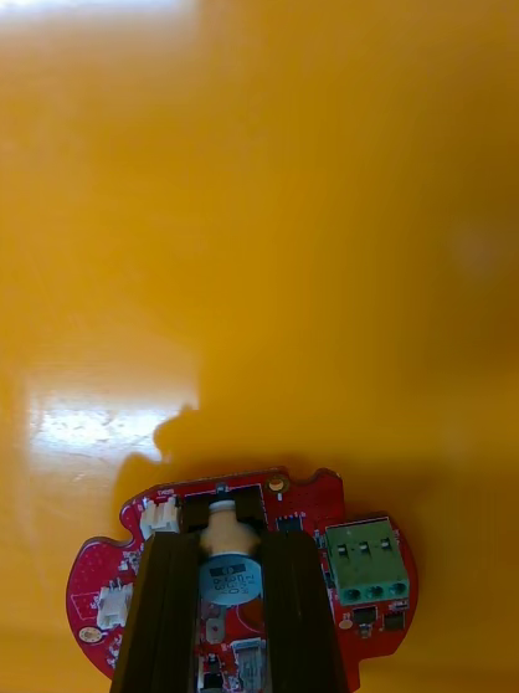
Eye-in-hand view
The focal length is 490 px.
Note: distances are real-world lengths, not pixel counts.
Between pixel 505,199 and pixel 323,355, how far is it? Approximately 4.6 cm.
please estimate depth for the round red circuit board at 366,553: Approximately 11.6 cm.
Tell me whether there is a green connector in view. Yes, there is a green connector with three openings at the lower right.
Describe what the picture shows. A red circuit board with white and green connectors lies on a shiny orange-yellow surface, with dark gripper fingers around a small grey-white cylindrical part in front of it.
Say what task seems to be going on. Handling a small part over a circuit board
